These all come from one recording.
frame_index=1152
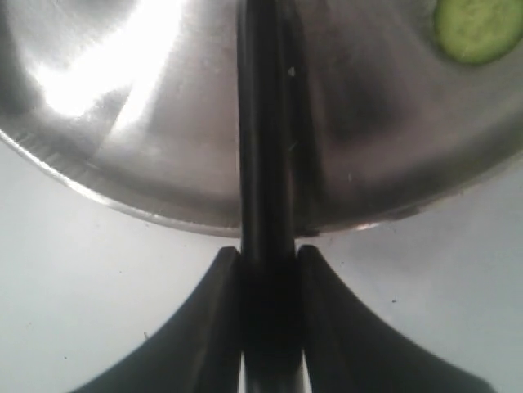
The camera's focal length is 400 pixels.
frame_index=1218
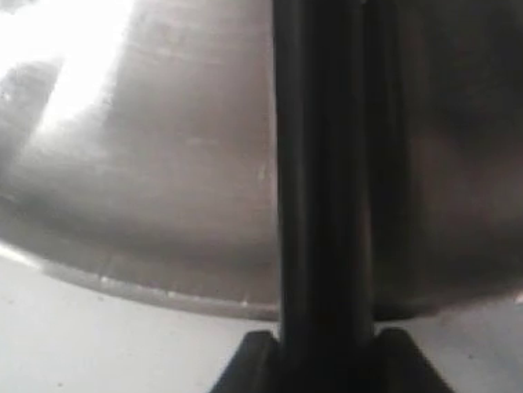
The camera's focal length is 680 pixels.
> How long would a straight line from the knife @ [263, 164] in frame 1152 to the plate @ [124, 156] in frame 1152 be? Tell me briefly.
Close to 7.4 cm.
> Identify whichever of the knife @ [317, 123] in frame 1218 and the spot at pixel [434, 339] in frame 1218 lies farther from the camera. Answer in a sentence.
That would be the spot at pixel [434, 339] in frame 1218.
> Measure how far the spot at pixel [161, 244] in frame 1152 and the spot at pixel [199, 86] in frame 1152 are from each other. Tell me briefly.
About 6.9 cm apart.
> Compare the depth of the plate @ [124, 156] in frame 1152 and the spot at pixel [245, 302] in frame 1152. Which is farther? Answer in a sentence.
My answer is the plate @ [124, 156] in frame 1152.
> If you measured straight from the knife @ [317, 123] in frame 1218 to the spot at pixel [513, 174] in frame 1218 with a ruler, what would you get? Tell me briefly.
Roughly 3.8 cm.
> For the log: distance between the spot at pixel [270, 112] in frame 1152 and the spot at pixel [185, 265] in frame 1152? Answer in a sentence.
The distance is about 9.0 cm.
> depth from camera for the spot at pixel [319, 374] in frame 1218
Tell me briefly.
Depth: 10.2 cm.
